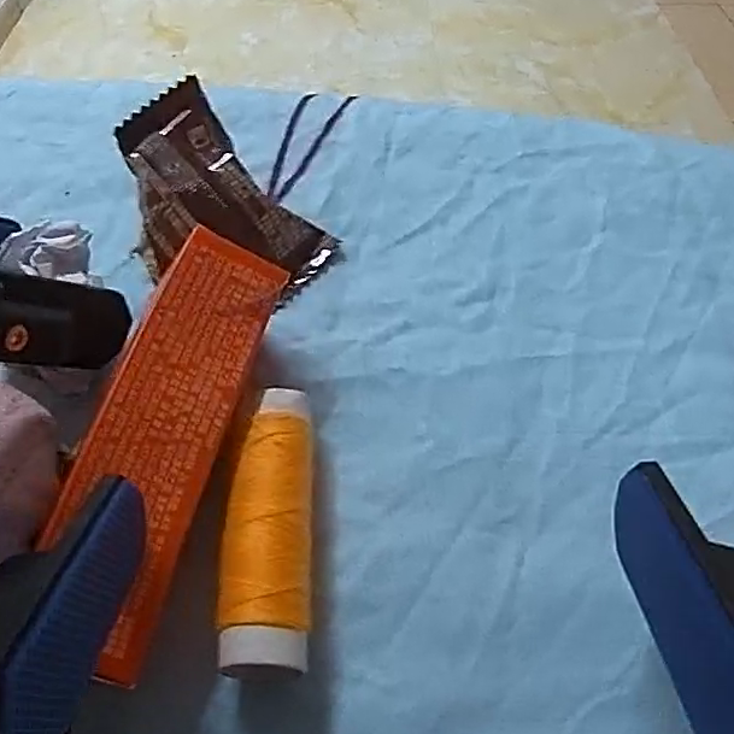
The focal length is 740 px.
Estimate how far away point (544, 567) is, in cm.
13.4
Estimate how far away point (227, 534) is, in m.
0.13
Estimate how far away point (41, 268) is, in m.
0.16
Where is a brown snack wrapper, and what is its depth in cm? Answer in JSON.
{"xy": [192, 181], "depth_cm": 17.5}
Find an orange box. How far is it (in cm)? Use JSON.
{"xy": [172, 398], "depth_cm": 13.5}
